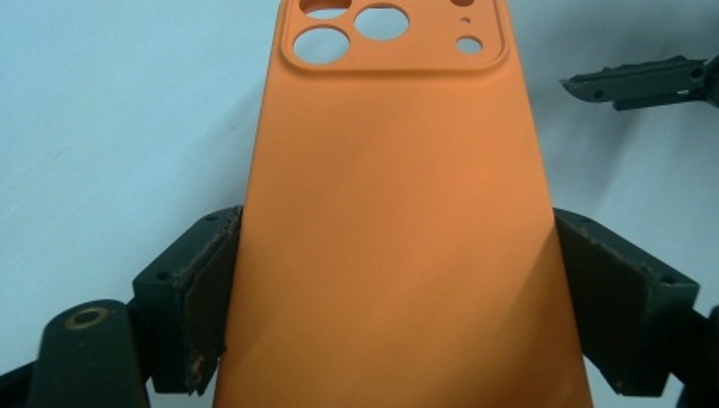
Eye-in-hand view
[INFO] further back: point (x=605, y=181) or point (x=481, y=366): point (x=605, y=181)
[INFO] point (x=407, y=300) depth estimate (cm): 6.9
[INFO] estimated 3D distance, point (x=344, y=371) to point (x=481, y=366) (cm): 2.4
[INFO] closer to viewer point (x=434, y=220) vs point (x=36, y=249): point (x=434, y=220)
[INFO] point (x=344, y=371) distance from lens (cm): 6.4
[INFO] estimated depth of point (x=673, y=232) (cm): 16.5
